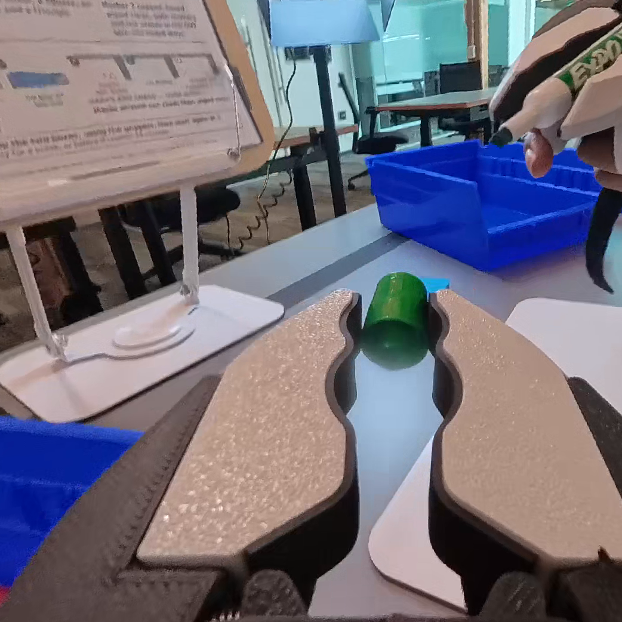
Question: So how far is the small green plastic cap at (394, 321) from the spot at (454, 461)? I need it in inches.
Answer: 2.0 inches

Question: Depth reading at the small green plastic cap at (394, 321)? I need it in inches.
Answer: 4.7 inches

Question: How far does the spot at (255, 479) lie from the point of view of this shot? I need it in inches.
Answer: 3.0 inches

